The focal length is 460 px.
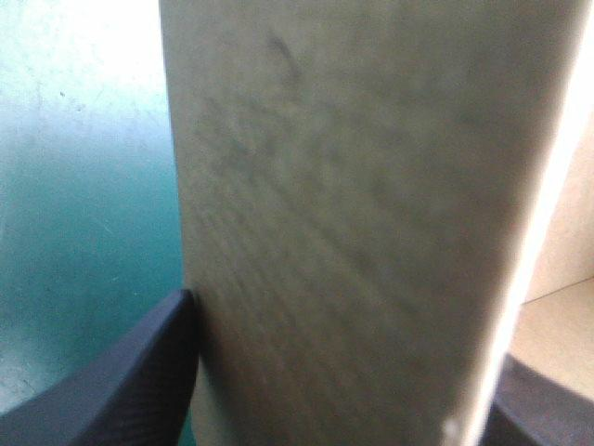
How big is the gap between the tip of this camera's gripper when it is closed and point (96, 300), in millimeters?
151

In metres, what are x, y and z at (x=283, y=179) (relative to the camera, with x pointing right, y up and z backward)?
(-0.002, 0.003, -0.072)

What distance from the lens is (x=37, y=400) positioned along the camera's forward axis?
7.1 cm

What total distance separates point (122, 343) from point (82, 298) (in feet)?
0.515

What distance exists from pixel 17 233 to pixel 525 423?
0.717 feet

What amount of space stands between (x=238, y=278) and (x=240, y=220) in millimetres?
13

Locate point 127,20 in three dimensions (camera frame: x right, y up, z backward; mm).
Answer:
(-90, 98, -253)

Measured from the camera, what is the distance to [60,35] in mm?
232

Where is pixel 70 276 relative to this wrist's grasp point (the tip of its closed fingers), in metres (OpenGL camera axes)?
(-0.110, -0.006, -0.105)

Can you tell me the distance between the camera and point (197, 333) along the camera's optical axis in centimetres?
11.7

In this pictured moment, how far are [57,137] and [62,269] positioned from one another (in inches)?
2.55

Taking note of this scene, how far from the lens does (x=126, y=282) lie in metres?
0.241

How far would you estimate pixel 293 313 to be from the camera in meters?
0.076

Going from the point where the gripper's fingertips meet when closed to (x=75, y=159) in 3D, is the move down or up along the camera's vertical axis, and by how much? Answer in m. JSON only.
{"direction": "up", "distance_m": 0.052}

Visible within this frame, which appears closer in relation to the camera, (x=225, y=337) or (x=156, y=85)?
(x=225, y=337)

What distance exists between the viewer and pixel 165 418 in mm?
94

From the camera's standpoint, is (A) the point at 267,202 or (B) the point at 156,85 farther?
(B) the point at 156,85

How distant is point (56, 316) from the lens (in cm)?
22.0

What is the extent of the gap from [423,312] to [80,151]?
220 mm

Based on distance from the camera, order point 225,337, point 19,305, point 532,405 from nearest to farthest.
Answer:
point 532,405 < point 225,337 < point 19,305

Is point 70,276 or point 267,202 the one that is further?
point 70,276

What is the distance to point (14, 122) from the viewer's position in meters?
0.216

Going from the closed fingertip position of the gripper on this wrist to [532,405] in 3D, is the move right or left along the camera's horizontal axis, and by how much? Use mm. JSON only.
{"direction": "right", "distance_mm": 33}

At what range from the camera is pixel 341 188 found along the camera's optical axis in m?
0.061

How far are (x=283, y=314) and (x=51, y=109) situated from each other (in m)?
0.198

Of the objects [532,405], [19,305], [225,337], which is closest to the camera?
[532,405]

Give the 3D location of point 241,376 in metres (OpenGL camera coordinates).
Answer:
(-0.011, -0.038, -0.100)
